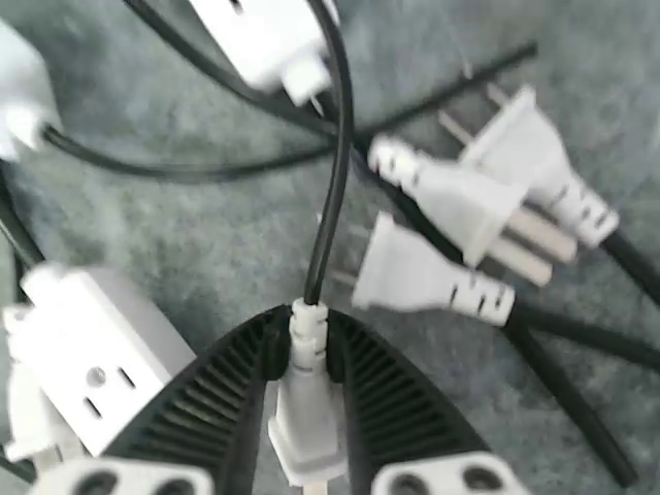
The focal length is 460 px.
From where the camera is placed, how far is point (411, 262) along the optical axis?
4.43 inches

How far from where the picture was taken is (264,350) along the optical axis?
0.107 metres

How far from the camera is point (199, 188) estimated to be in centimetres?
12.9

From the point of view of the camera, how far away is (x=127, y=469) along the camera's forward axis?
72 millimetres

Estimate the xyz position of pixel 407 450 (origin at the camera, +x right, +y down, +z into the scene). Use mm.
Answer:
(12, 36, 83)

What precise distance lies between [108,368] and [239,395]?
0.136ft

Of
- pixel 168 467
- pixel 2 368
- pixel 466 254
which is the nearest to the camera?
pixel 168 467

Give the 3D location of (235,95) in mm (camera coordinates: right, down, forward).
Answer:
(-27, -39, 119)

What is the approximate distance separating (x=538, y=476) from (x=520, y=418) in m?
0.016

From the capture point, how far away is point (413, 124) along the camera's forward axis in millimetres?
123

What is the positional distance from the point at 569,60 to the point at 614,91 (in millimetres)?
14

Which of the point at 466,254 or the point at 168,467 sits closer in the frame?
the point at 168,467

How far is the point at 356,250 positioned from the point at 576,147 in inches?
2.49

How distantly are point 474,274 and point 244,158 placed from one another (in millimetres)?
69

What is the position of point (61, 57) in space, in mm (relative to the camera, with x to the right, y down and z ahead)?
(-81, -55, 134)

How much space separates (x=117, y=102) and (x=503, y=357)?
12.8cm

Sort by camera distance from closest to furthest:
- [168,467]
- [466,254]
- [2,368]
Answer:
[168,467] < [466,254] < [2,368]

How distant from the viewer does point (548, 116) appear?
122 mm

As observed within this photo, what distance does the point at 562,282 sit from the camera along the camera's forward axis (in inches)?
4.80

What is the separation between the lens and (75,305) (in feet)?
0.378

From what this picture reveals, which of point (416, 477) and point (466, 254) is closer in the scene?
point (416, 477)

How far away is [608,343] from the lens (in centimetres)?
11.5
